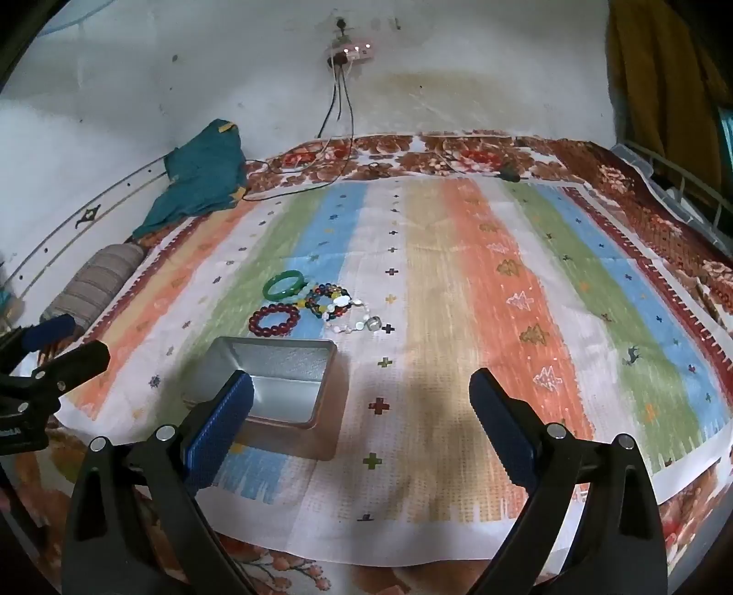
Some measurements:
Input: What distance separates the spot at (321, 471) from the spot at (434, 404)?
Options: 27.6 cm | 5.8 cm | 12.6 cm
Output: 12.6 cm
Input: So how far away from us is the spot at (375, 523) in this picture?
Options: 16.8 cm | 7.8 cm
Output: 16.8 cm
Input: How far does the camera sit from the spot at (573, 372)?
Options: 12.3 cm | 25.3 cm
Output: 25.3 cm
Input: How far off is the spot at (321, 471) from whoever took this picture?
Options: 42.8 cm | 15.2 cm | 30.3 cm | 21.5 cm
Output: 21.5 cm
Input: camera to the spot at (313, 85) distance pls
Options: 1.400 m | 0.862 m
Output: 0.862 m
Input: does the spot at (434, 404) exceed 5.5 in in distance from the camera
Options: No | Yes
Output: Yes
